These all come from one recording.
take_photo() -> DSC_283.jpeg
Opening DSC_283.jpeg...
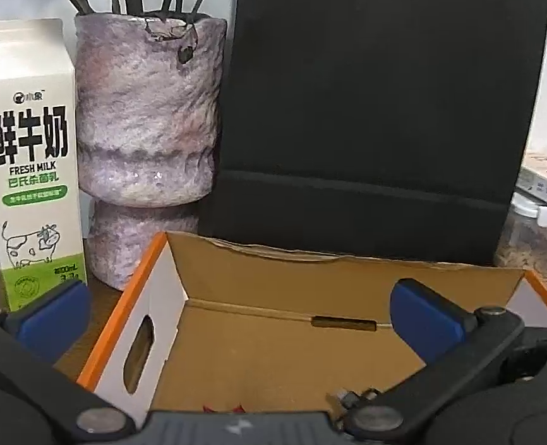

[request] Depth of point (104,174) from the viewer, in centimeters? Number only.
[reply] 34.4
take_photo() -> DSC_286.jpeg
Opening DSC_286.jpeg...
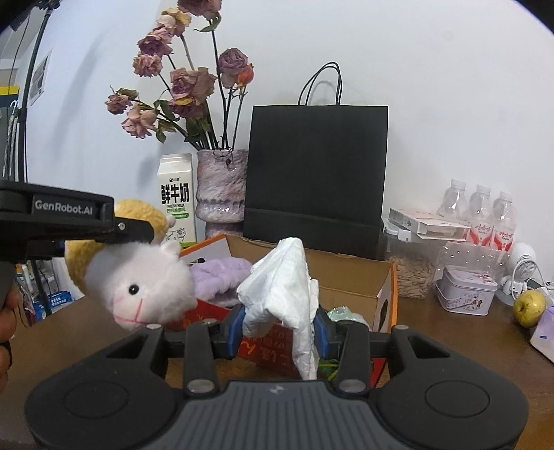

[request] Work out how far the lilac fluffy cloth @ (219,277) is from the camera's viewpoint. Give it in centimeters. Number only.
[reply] 28.8
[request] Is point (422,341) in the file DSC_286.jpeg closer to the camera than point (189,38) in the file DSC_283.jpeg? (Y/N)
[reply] Y
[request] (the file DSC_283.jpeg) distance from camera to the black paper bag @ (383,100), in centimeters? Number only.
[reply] 34.5
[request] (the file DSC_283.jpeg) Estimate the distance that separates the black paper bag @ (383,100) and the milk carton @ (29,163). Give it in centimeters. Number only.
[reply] 26.8
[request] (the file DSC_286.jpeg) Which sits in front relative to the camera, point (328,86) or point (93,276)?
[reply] point (93,276)
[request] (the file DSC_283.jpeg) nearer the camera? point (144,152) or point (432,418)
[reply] point (432,418)
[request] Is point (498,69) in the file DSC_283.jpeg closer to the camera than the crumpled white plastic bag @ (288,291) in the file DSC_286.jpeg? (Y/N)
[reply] N
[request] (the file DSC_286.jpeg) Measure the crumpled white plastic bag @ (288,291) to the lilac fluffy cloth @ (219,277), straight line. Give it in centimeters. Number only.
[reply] 18.6
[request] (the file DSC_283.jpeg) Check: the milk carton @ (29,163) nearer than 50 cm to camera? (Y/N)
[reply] Y
